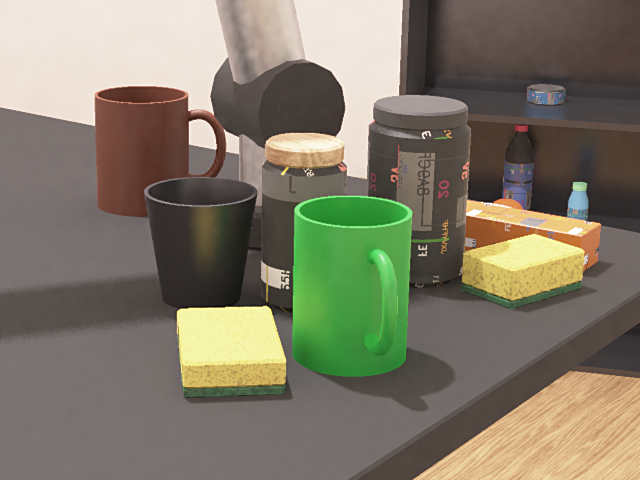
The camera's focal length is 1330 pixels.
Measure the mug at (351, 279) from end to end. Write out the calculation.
Physical size: about 13.3 cm
Endpoints: (350, 376), (353, 196)
Apparent size = sqrt((353 - 350)^2 + (376 - 196)^2) = 180 px
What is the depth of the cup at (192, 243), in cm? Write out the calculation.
Physical size: about 7.3 cm
Endpoints: (153, 243), (248, 243)
Apparent size = 248 - 153 = 95 px
Depth = focal length * physical size / apparent size = 1330 * 7.3 / 95 = 102.2 cm
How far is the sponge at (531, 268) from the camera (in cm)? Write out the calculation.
Physical size: about 10.2 cm
Endpoints: (462, 286), (583, 256)
Apparent size = sqrt((583 - 462)^2 + (286 - 256)^2) = 125 px
Depth = focal length * physical size / apparent size = 1330 * 10.2 / 125 = 108.5 cm
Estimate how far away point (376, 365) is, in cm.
91.3
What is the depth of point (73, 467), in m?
0.773
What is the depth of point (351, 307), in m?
0.896
